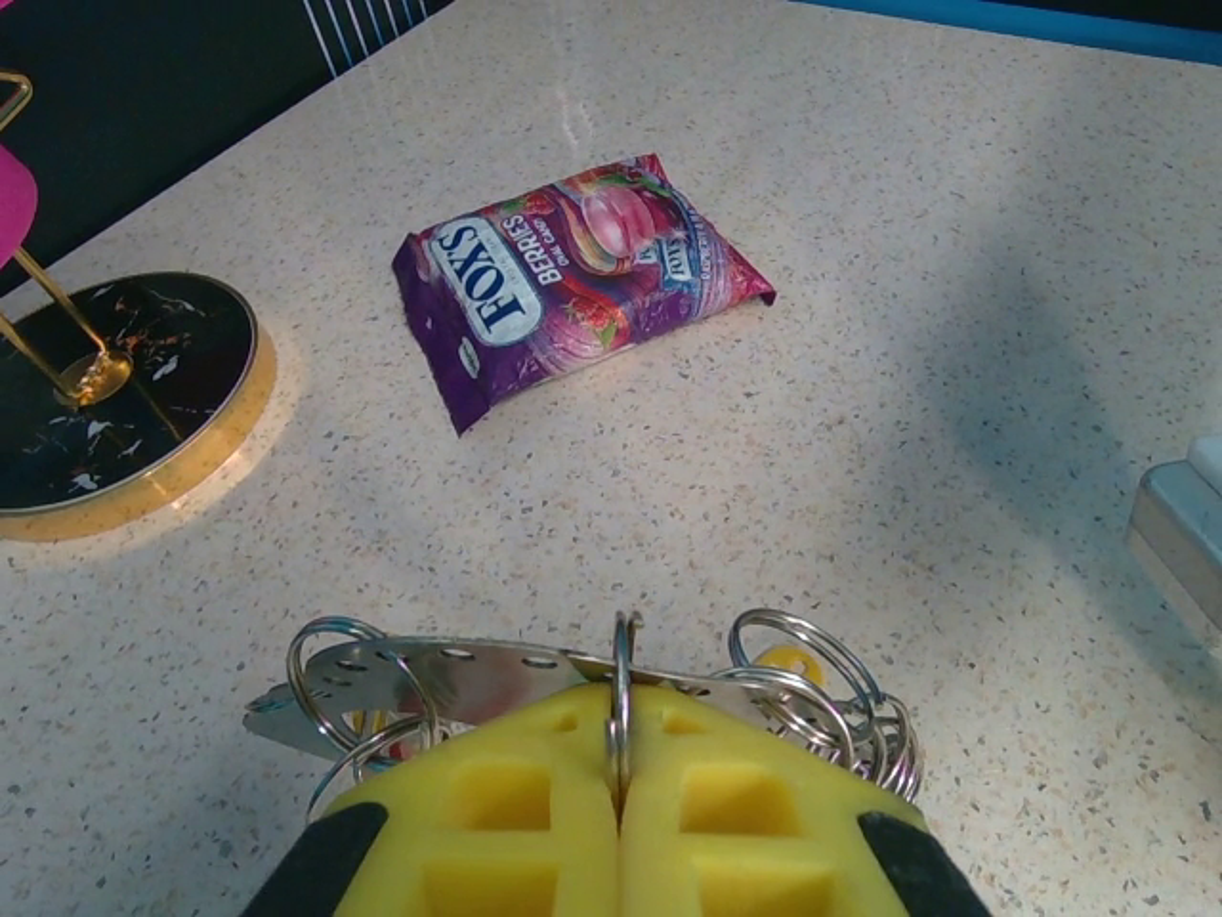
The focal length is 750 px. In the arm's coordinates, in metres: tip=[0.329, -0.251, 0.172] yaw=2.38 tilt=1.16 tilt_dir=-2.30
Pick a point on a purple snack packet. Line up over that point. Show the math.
Purple snack packet: pixel (537, 285)
Spot straight below the gripper: below the picture
Offset right in the picture ~ -0.050 m
Offset up in the picture ~ 0.249 m
Picture right, in the arm's axes = (cos(yaw), sin(yaw)) = (cos(2.38), sin(2.38)) = (-0.724, 0.690)
Picture up, in the arm's axes = (-sin(yaw), cos(yaw)) = (-0.690, -0.724)
Move = offset right * picture right + offset up * picture up = -0.050 * (-0.724, 0.690) + 0.249 * (-0.690, -0.724) = (-0.136, -0.215) m
Target = tip + move = (0.329, -0.251) + (-0.136, -0.215) = (0.193, -0.466) m
Distance to move = sqrt((-0.136)**2 + (-0.215)**2) = 0.254 m
Lined up before moving (within 0.02 m)? 0.254 >= 0.02, so no
